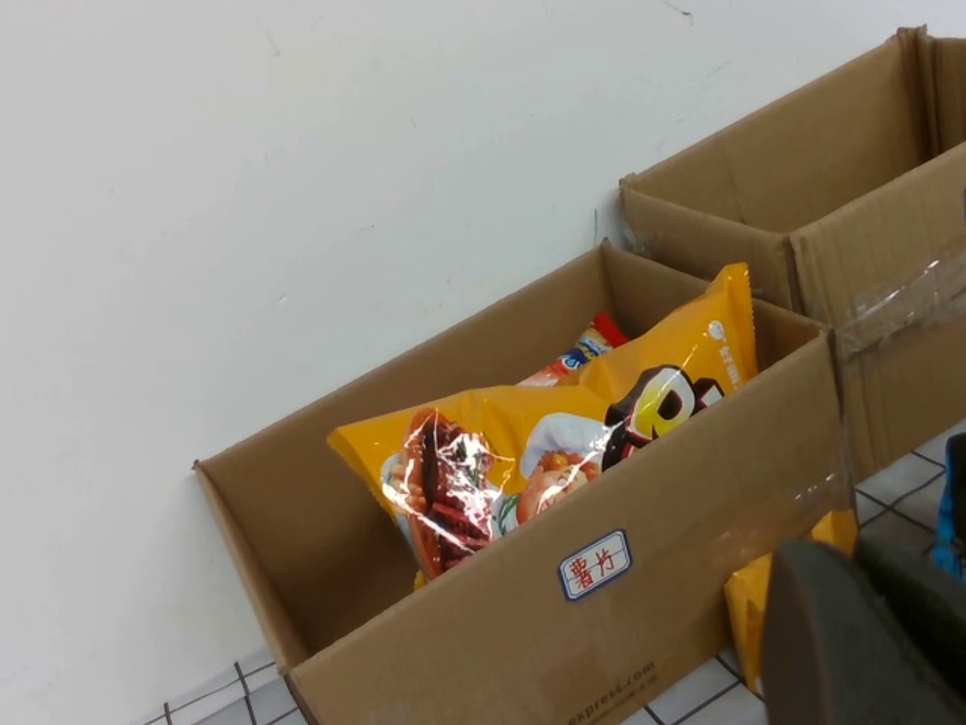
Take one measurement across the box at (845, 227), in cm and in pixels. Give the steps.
True size ≈ 25.5 cm
Opposite edges: (778, 101), (951, 425)
Apparent size = √((951 - 778)² + (425 - 101)²) = 367 px
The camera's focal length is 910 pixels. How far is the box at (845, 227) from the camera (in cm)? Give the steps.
Depth = focal length · true size / apparent size = 910 · 25.5 / 367 = 63.2 cm
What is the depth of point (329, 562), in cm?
61.3
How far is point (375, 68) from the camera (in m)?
0.538
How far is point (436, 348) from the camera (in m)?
0.601
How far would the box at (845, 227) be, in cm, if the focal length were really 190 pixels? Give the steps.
Depth = focal length · true size / apparent size = 190 · 25.5 / 367 = 13.2 cm
